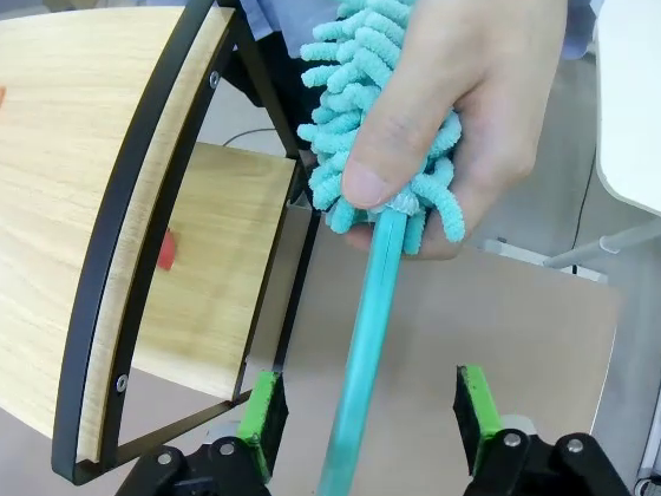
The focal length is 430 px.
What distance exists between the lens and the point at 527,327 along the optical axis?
17.80 inches

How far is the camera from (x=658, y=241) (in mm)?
1259

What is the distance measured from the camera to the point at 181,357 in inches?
12.45

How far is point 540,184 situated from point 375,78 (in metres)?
1.415

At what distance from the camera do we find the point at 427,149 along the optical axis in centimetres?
12.8

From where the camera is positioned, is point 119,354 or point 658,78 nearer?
point 119,354

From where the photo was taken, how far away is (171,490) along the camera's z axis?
88 mm

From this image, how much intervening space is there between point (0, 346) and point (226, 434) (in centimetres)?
12.2

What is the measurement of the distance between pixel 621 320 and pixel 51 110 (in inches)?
62.49

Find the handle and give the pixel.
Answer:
[357,345]

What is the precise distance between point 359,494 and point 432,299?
243mm

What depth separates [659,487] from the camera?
3.149 feet

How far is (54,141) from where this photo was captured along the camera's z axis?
0.158 m

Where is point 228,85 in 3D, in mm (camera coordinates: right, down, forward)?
(-390, -617, 1508)

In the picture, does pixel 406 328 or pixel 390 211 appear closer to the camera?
pixel 390 211

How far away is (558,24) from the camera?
0.419ft

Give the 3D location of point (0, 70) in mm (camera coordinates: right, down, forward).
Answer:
(-186, -101, 172)

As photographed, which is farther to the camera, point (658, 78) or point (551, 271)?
point (658, 78)
